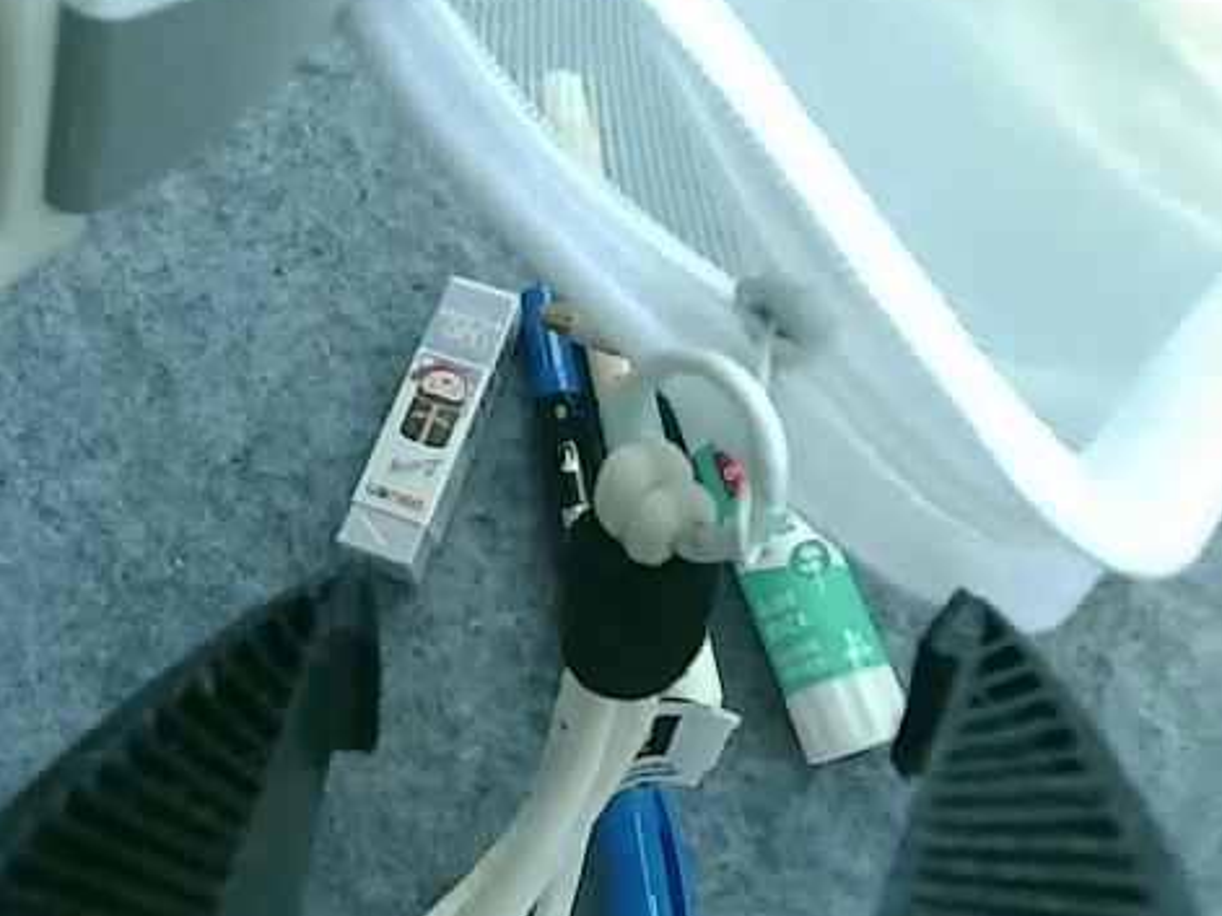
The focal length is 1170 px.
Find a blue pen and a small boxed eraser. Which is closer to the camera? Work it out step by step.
Blue pen: pixel (636, 855), depth ~ 19.9 cm
Small boxed eraser: pixel (408, 491), depth ~ 22.1 cm
Compare the depths: 19.9 < 22.1
Answer: blue pen
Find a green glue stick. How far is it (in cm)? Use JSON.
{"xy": [844, 701], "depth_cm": 20.1}
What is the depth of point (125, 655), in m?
0.227
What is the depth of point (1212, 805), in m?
0.209
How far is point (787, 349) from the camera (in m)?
0.132
